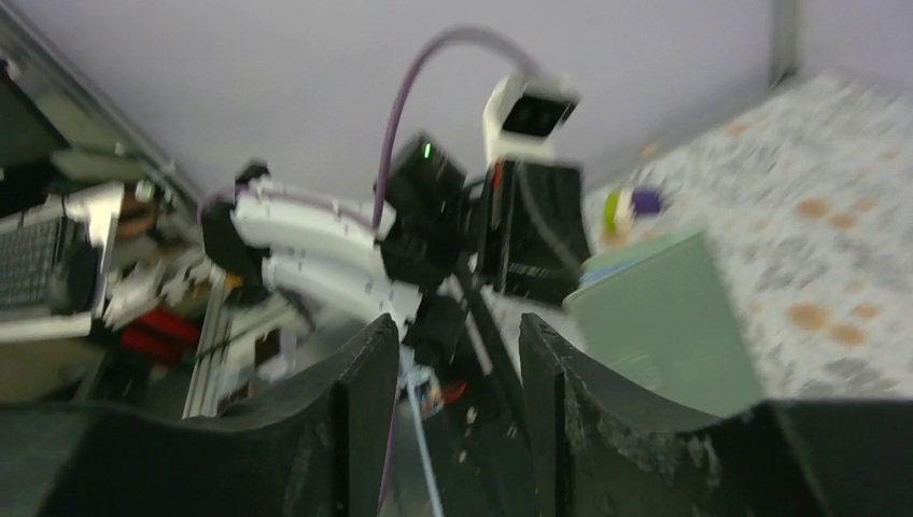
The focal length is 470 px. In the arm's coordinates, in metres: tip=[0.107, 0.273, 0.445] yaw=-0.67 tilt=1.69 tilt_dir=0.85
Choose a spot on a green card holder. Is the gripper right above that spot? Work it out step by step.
Green card holder: at (655, 317)
Spot straight below the gripper: below the image
Error right in the image ≈ 0.064 m
Error up in the image ≈ 0.055 m
Image right, in the arm's axes = (cos(yaw), sin(yaw)) = (cos(-0.67), sin(-0.67)) = (0.784, -0.621)
Image up, in the arm's axes = (-sin(yaw), cos(yaw)) = (0.621, 0.784)
Move = error right · image right + error up · image up = 0.064 · (0.784, -0.621) + 0.055 · (0.621, 0.784) = (0.084, 0.003) m
Target = tip + move = (0.107, 0.273) + (0.084, 0.003) = (0.191, 0.276) m
Length of the move = √(0.084² + 0.003²) = 0.084 m
Lined up (within 0.02 m)? 0.084 ≥ 0.02, so no
